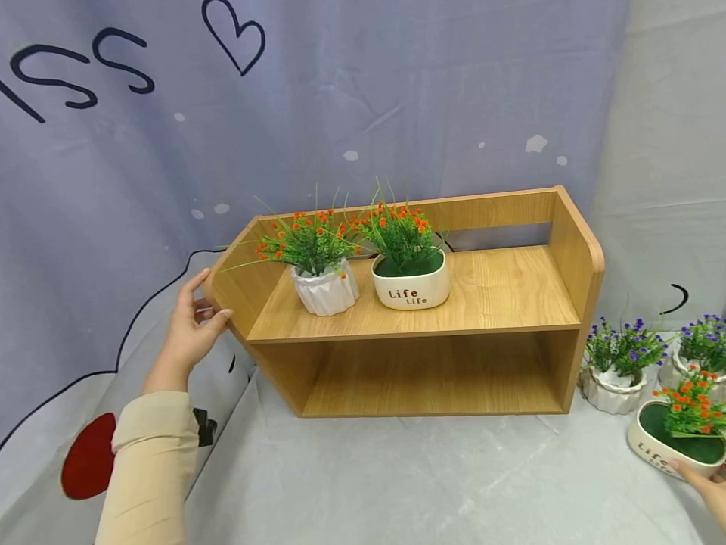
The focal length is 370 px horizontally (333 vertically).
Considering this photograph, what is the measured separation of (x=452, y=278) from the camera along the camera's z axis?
590 millimetres

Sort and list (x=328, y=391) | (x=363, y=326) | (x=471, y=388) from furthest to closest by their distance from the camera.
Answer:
1. (x=328, y=391)
2. (x=471, y=388)
3. (x=363, y=326)

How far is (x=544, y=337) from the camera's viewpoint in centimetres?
74.3

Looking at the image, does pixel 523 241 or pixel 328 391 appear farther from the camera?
pixel 328 391

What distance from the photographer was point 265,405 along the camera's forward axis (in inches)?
31.34

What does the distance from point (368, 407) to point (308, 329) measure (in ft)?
0.851

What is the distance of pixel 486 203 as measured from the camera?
21.90 inches

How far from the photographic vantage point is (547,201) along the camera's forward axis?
53.8 centimetres

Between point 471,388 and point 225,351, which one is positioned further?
point 225,351

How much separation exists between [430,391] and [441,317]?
0.869 ft

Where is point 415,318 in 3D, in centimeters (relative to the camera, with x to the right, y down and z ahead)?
(7.7, 7.5, 53.3)

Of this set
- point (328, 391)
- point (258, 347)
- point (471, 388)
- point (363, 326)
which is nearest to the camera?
point (363, 326)

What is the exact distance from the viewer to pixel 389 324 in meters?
0.540

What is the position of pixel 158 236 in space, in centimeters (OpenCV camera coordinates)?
(-33.7, -6.7, 67.0)

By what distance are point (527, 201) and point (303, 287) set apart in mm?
367

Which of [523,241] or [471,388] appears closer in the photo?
[523,241]

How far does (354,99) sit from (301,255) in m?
0.248

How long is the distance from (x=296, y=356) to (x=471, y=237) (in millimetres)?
395

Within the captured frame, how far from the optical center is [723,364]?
502mm

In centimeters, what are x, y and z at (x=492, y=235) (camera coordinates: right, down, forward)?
(22.4, -7.0, 62.1)

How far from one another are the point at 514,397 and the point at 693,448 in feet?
0.869

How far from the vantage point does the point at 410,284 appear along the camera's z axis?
0.518 metres

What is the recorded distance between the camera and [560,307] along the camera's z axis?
48.1cm
